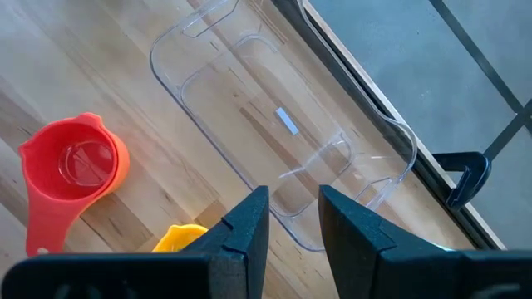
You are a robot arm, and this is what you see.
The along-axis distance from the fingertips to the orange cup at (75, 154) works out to 7 in.
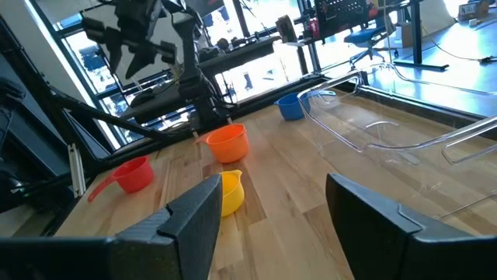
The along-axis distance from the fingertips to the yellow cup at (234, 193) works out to 9 in.
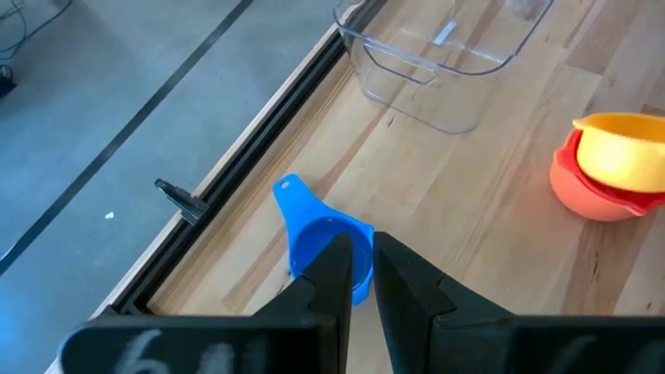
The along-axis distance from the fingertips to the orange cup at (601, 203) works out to 6 in.
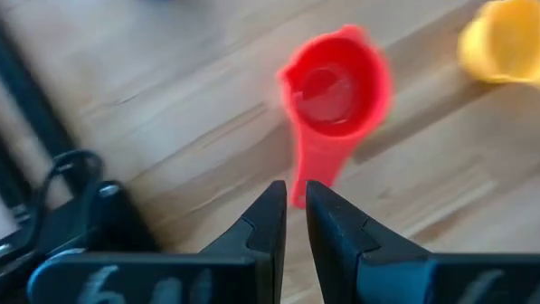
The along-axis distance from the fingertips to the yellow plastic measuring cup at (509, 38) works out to 8 in.
